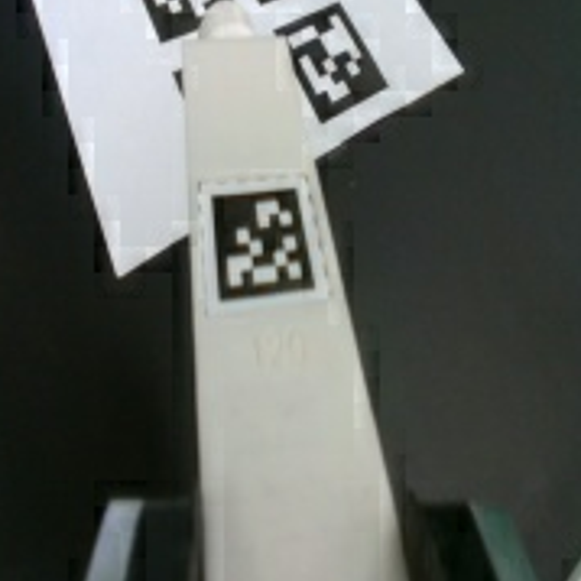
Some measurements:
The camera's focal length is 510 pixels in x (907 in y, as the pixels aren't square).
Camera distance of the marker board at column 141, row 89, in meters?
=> I'd estimate 0.251 m.
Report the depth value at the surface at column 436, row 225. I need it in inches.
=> Around 9.9 in.
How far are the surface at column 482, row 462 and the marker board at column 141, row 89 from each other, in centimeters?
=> Somewhere around 18.2 cm.
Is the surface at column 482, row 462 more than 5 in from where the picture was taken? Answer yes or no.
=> Yes
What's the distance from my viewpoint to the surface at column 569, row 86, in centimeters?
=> 31.6 cm or so.
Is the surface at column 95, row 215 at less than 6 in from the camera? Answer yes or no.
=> No
